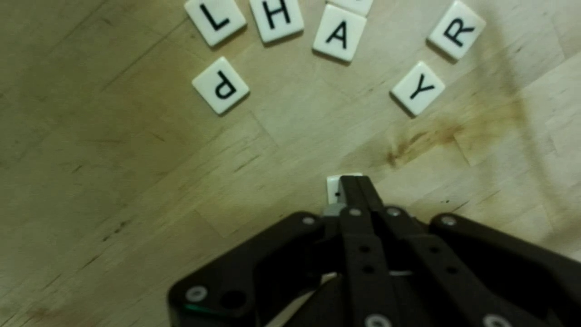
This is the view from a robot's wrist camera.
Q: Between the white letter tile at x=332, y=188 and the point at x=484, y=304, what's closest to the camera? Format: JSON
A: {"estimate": "point at x=484, y=304"}
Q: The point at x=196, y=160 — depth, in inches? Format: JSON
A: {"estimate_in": 6.5}
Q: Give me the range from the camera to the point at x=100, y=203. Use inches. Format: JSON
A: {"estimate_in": 6.7}
